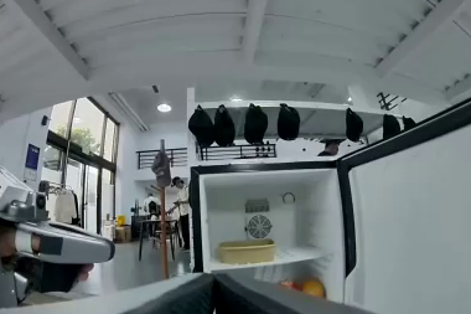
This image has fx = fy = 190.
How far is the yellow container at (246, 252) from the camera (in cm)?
52.6
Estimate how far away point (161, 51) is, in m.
1.90
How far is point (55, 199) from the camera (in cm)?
324.6
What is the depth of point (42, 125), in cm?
291.5
